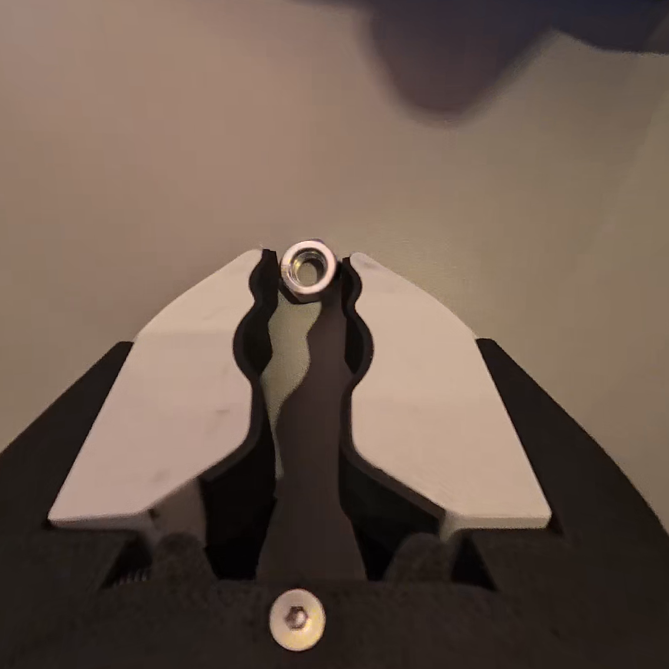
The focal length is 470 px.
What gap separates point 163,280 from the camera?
5.62 inches

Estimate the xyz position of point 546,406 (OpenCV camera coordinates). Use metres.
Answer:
(0.035, 0.012, 0.083)

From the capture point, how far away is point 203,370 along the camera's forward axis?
8.7 centimetres

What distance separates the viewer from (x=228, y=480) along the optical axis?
0.070 meters

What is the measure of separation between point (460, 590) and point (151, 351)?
0.214 ft

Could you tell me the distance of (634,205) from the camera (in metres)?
0.156

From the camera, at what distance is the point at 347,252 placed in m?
0.148

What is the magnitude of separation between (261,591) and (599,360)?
0.133 metres

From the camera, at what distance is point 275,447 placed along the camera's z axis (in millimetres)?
142

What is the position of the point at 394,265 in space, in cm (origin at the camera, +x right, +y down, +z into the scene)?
(1.8, -2.2, 14.9)

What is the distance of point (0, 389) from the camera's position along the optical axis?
137 mm

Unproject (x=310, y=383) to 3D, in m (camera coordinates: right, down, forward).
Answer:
(-0.008, 0.014, 0.144)

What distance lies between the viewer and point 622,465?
15.0 cm

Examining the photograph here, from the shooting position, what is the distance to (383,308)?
0.340ft
